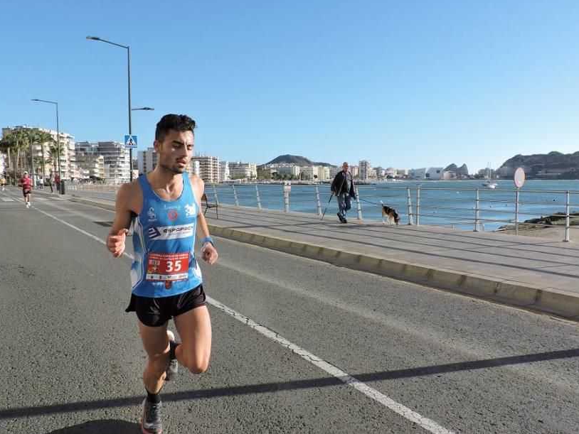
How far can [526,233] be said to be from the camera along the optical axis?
19735 millimetres

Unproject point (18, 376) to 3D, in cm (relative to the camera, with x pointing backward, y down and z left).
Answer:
(-390, 129, 220)

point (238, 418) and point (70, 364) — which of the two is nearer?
point (238, 418)

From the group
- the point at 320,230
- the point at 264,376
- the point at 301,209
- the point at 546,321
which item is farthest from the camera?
the point at 301,209

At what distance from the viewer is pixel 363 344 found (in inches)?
186

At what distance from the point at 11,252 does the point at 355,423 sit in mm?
10164

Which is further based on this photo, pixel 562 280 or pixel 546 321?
pixel 562 280

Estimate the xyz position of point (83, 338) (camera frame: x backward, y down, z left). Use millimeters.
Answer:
(-4872, 1228, 2078)

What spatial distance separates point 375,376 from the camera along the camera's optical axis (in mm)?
3928

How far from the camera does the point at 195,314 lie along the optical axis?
9.43 feet

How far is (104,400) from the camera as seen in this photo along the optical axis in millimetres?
3466

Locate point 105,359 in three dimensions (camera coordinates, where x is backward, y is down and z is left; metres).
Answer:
(-4.31, 1.27, 1.64)

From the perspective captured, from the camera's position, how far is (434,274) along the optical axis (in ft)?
26.2

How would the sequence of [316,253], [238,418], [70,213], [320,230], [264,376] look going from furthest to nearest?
[70,213], [320,230], [316,253], [264,376], [238,418]

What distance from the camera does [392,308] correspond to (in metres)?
6.13

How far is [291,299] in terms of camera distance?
21.6ft

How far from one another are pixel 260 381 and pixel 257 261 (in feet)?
20.2

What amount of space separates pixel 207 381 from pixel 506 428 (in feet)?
7.03

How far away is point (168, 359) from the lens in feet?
9.85

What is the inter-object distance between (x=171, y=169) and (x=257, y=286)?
188 inches

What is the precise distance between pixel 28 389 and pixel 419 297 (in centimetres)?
490

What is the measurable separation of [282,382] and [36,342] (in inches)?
103

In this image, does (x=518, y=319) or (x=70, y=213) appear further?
(x=70, y=213)
